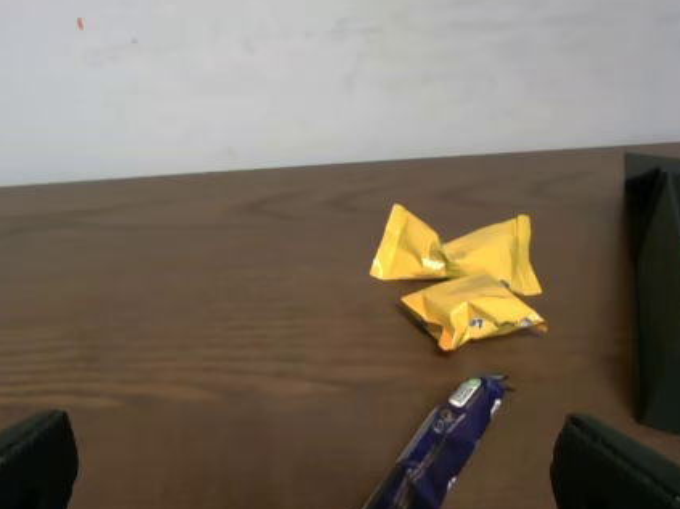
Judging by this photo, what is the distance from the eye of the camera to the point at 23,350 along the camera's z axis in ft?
1.13

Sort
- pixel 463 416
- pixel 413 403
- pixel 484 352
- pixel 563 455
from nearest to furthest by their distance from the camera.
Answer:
pixel 563 455 → pixel 463 416 → pixel 413 403 → pixel 484 352

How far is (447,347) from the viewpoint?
332 millimetres

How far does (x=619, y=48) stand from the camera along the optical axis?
577 millimetres

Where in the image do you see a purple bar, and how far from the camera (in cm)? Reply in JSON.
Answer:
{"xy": [434, 464], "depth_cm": 23.4}

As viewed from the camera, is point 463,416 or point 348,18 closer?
point 463,416

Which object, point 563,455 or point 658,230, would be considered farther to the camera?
point 658,230

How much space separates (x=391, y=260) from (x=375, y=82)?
0.25 meters

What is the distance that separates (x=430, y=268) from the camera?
403mm

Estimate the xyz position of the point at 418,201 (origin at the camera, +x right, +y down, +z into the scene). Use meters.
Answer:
(0.077, -0.052, 0.522)

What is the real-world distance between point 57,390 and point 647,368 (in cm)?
35.2

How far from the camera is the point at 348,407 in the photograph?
1.001ft

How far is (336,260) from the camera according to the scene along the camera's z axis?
0.43 meters

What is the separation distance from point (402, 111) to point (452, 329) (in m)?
0.33

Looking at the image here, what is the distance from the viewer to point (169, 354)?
0.34m

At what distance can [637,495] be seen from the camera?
0.238 feet

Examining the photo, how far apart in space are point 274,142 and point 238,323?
0.29 meters

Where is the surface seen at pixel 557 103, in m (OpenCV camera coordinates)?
(0.244, -0.170, 0.603)
